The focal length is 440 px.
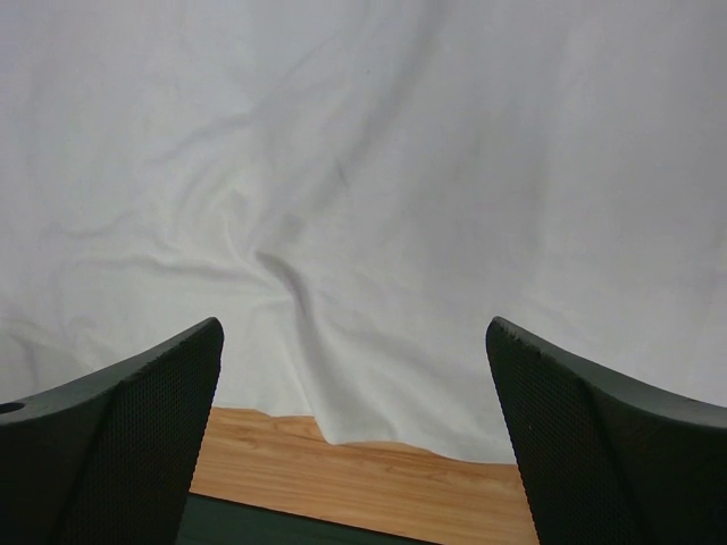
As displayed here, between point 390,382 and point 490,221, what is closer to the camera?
point 490,221

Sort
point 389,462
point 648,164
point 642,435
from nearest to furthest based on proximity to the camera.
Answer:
1. point 642,435
2. point 648,164
3. point 389,462

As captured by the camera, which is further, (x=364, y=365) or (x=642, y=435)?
(x=364, y=365)

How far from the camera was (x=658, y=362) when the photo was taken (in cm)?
23.1

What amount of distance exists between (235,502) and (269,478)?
0.144ft

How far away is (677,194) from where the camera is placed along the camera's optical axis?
0.688ft

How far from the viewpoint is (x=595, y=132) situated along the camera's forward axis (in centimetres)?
21.3

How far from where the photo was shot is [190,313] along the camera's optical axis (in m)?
0.307

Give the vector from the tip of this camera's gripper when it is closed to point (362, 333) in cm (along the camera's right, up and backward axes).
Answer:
(0.4, -1.9, -12.5)

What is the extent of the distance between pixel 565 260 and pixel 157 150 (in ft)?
0.837

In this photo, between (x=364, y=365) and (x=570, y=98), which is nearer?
(x=570, y=98)

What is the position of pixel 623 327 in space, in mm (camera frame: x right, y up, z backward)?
(140, -30, -231)

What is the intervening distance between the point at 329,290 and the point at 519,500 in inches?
7.00

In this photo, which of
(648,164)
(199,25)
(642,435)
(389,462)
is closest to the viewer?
(642,435)

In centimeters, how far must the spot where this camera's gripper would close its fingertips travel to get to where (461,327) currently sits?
12.4

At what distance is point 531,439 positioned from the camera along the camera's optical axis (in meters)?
0.114

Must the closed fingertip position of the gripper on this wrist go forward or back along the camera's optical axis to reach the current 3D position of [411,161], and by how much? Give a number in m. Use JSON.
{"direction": "forward", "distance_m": 0.091}

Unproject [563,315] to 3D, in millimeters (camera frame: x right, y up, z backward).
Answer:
(112, -24, -238)

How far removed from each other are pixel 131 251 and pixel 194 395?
0.733 ft

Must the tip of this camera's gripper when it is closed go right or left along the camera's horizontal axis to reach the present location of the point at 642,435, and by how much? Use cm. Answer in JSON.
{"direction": "right", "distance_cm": 4.6}

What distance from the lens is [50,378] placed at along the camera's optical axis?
36.5cm

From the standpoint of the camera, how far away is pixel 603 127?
8.31 inches

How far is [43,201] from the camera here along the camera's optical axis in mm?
320

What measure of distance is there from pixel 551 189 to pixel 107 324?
1.050 ft

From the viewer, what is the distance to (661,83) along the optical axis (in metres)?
0.201

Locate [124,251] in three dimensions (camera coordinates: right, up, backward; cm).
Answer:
(-16.6, 1.4, -31.0)

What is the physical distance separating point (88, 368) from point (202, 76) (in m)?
0.247
